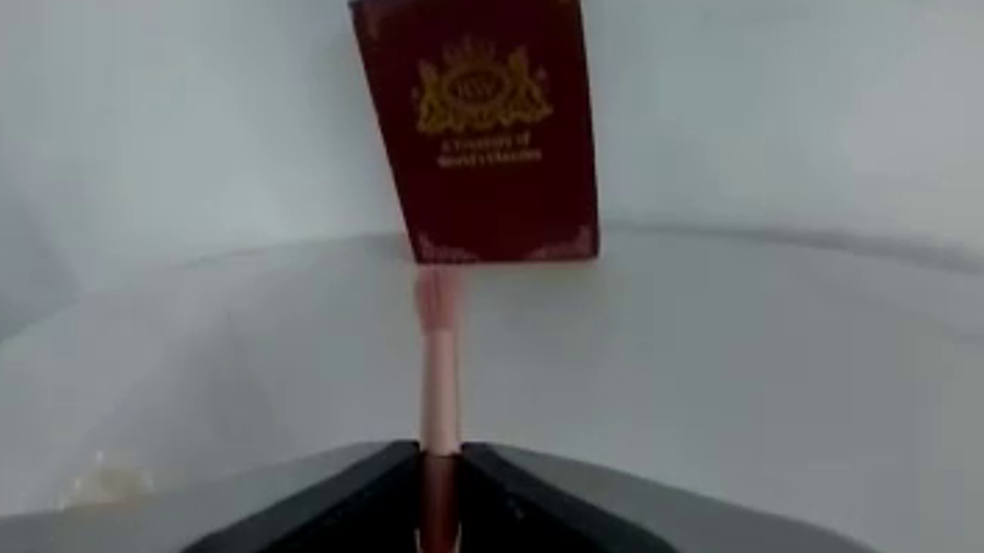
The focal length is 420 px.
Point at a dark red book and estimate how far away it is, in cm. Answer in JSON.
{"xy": [473, 62], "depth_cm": 25.8}
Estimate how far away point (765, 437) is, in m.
0.16
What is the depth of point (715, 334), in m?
0.22
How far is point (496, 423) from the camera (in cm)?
20.8
